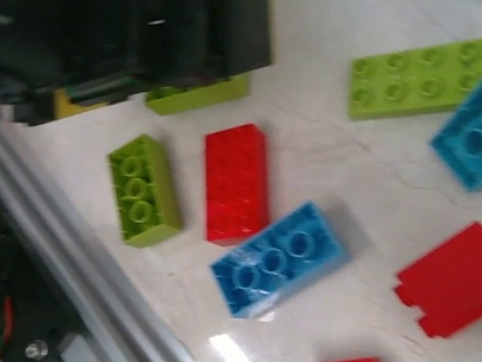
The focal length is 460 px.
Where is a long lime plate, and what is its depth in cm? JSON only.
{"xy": [417, 79], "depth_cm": 22.4}
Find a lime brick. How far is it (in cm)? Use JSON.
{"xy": [146, 190], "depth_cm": 28.1}
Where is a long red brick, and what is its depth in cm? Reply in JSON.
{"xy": [235, 182], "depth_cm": 25.4}
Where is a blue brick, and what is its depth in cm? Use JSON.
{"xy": [281, 260], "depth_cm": 23.3}
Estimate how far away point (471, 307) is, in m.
0.18
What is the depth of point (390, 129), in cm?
23.6
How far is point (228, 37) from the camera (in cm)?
18.1
